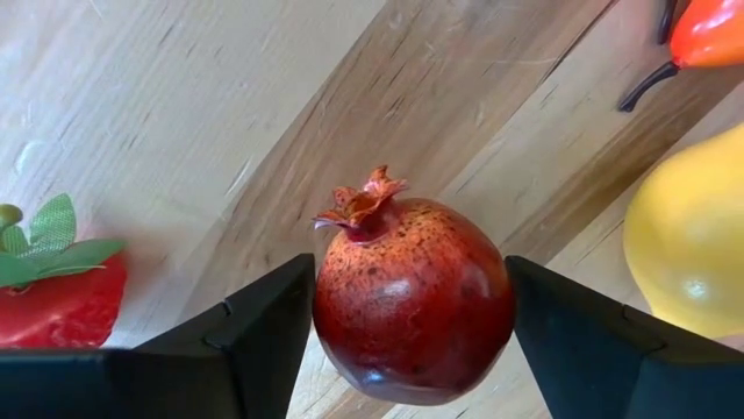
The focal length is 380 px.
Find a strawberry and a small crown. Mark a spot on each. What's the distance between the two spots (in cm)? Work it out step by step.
Strawberry: at (58, 292), depth ≈ 8.8 cm
Small crown: at (367, 207), depth ≈ 8.2 cm
Gap in the image plane ≈ 7.6 cm
Depth gap = 8.8 − 8.2 = 0.6 cm
Distance = √(gap in the image plane² + depth gap²) = √(7.6² + 0.6²) = 7.6 cm
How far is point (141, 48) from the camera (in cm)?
8.7
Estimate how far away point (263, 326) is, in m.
0.071
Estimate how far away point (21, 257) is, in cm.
8.8
